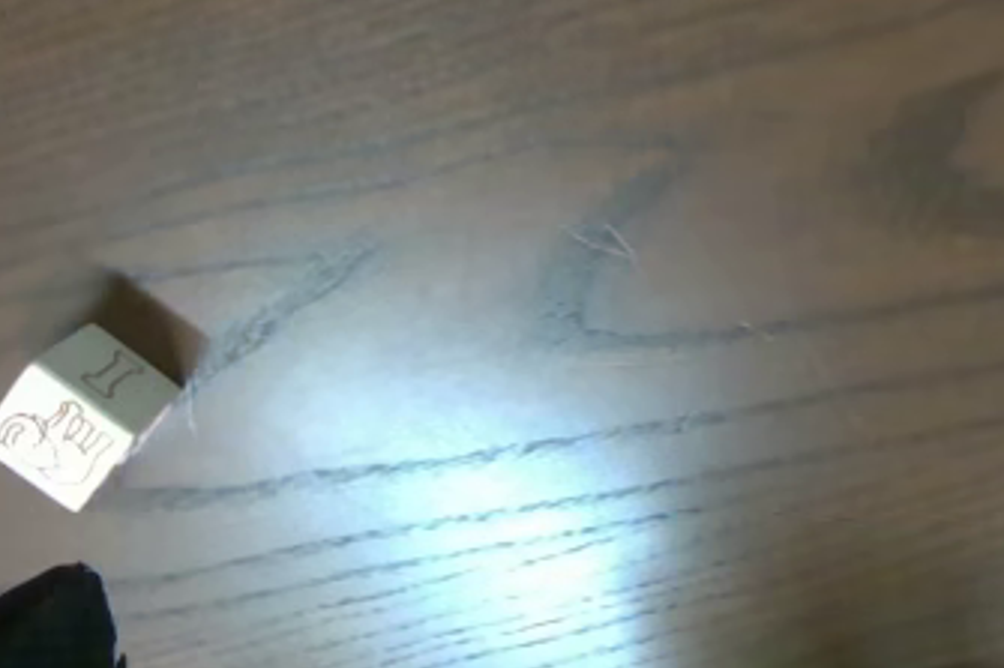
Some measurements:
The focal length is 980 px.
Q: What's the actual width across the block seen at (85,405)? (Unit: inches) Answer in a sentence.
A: The span of the block seen at (85,405) from edge to edge is 1.2 inches.
